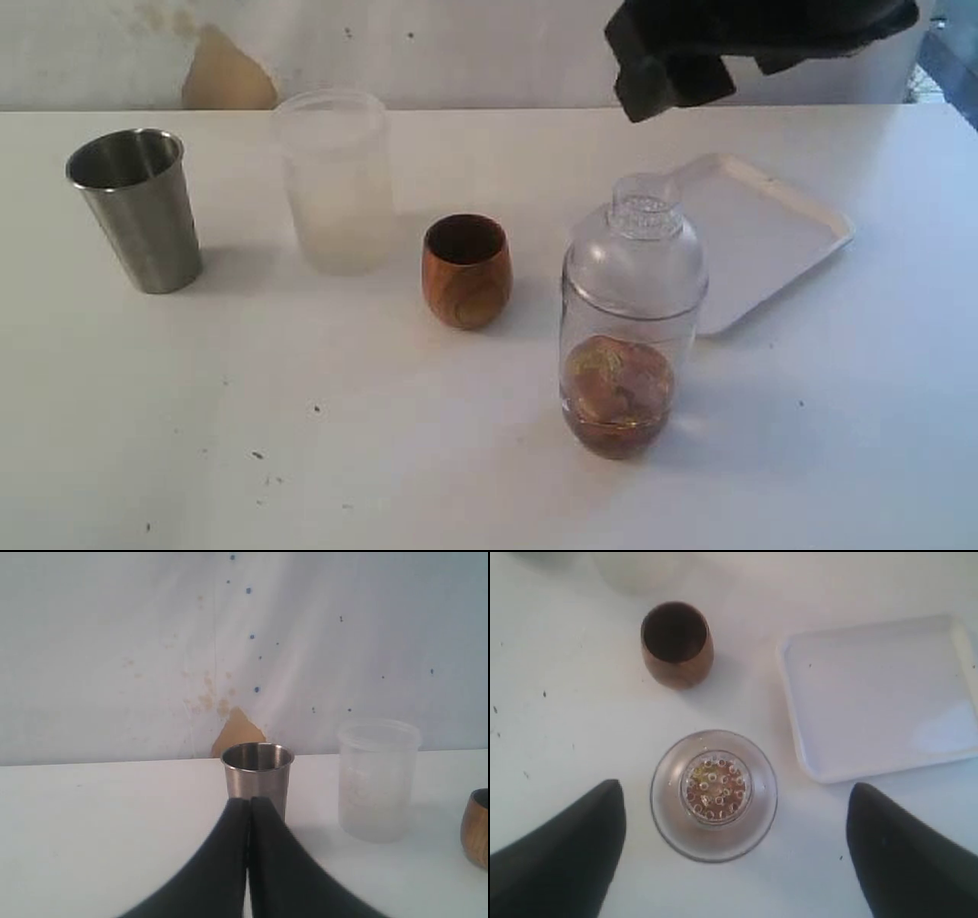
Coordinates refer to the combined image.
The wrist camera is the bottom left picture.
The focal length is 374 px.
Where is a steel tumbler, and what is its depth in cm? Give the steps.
Pixel: (258, 773)
Opposite edges: (226, 773), (287, 783)
Apparent span = sqrt((287 - 226)^2 + (783 - 773)^2) = 62 px
Real span: about 7.1 cm
Depth = focal length * real span / apparent span = 374 * 7.1 / 62 = 42.8 cm
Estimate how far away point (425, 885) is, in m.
0.396
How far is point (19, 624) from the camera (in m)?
0.660
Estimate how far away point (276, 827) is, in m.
0.094
